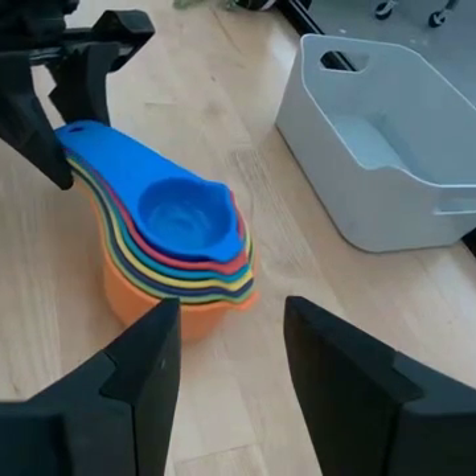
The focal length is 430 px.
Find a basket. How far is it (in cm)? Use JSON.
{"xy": [399, 132], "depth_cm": 42.9}
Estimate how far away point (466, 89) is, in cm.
268.0
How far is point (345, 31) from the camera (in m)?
2.802
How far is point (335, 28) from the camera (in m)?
2.792
